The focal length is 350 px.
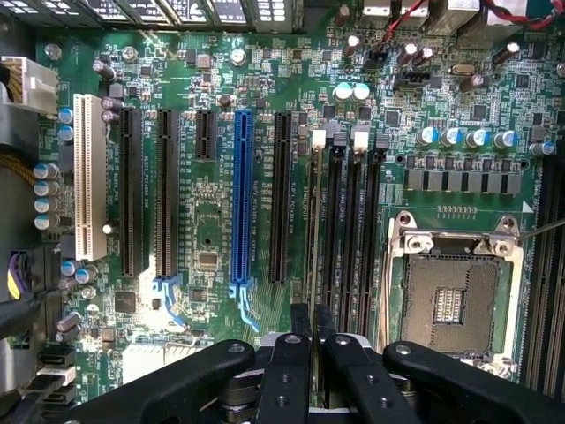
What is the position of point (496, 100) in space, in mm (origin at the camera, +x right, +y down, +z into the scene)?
(113, -61, 181)

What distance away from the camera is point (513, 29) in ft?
0.509

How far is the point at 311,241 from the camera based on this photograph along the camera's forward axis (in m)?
0.189

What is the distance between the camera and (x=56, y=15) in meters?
0.171

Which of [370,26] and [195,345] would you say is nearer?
[370,26]

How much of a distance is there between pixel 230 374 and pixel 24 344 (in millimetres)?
143

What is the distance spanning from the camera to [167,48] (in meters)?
0.183

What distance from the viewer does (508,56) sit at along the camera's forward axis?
0.559 feet

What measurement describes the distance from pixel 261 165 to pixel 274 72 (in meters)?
0.049

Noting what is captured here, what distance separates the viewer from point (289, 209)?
0.188 meters

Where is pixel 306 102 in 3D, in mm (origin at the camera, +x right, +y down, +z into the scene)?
(13, -60, 184)

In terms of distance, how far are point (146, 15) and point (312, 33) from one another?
85 millimetres

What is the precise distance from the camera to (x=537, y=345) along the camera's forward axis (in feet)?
0.634

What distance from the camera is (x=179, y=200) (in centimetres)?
19.1

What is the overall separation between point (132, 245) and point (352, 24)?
0.163m

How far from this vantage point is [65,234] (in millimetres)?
189

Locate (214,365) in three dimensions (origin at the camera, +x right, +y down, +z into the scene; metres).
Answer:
(-0.018, 0.040, 0.094)

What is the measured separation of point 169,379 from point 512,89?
20.7 cm

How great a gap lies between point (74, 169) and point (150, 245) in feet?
0.178
